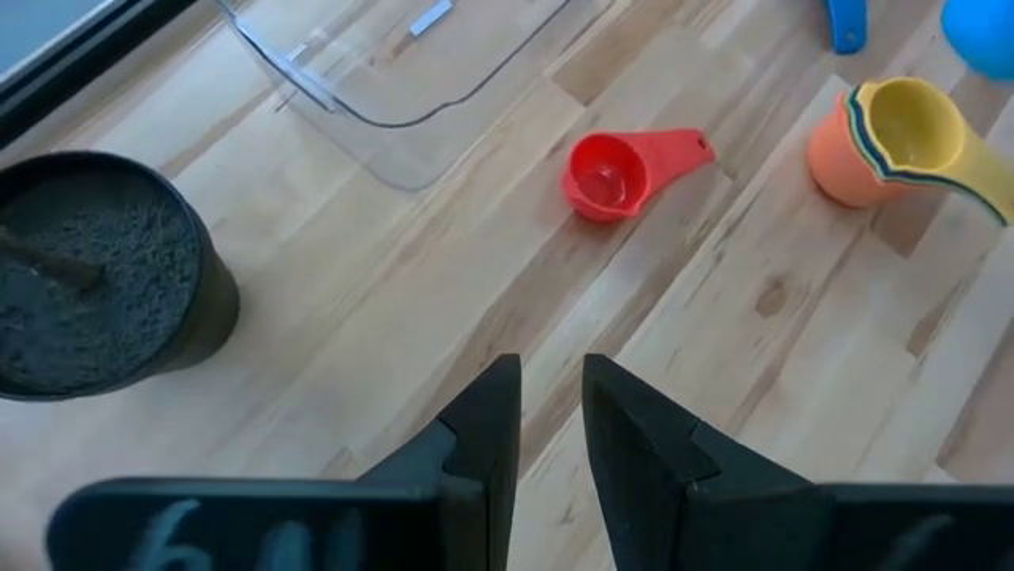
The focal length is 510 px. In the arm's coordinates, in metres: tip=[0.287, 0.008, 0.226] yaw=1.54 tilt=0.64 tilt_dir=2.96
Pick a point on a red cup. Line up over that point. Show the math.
Red cup: pixel (610, 172)
Going straight down, the gripper lands at: (488, 418)
Error right in the picture ≈ 0.087 m
Error up in the picture ≈ 0.176 m
Picture right, in the arm's axes = (cos(yaw), sin(yaw)) = (cos(1.54), sin(1.54)) = (0.031, 1.000)
Picture up, in the arm's axes = (-sin(yaw), cos(yaw)) = (-1.000, 0.031)
Move = error right × picture right + error up × picture up = 0.087 × (0.031, 1.000) + 0.176 × (-1.000, 0.031) = (-0.173, 0.092) m
New position = tip + move = (0.287, 0.008) + (-0.173, 0.092) = (0.114, 0.100) m
Distance to move = √((-0.173)² + 0.092²) = 0.196 m
Lined up already (within 0.02 m)? 0.196 ≥ 0.02, so no
